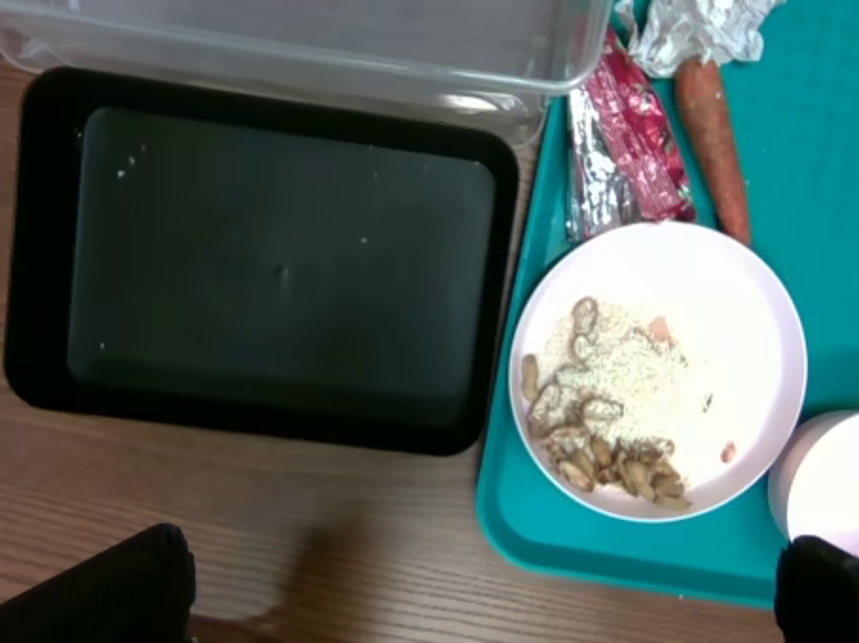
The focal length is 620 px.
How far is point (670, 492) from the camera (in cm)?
39.1
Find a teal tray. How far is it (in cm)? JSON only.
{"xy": [854, 103], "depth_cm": 38.9}
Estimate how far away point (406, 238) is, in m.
0.380
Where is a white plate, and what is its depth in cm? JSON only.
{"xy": [668, 266], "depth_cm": 38.2}
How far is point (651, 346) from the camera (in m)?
0.388
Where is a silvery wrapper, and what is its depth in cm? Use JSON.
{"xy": [706, 29], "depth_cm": 34.9}
